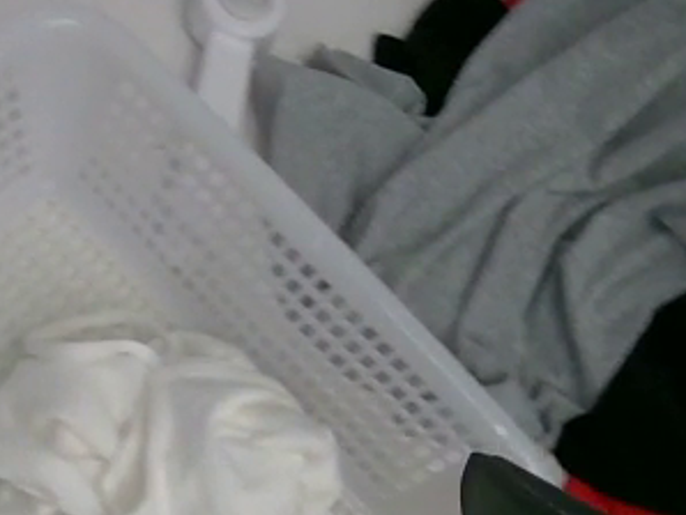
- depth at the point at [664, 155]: 52.2 cm.
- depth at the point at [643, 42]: 53.2 cm.
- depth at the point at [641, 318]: 53.4 cm.
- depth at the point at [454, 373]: 42.3 cm.
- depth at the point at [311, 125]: 55.0 cm.
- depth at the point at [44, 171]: 48.2 cm.
